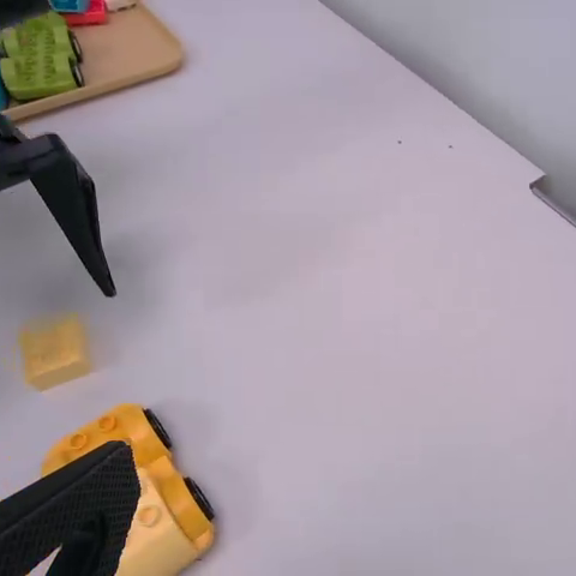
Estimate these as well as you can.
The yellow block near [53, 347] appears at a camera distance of 0.291 meters.
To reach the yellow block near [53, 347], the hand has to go left.
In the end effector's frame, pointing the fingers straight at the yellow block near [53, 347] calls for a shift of 0.192 meters to the left and 0.085 meters down.
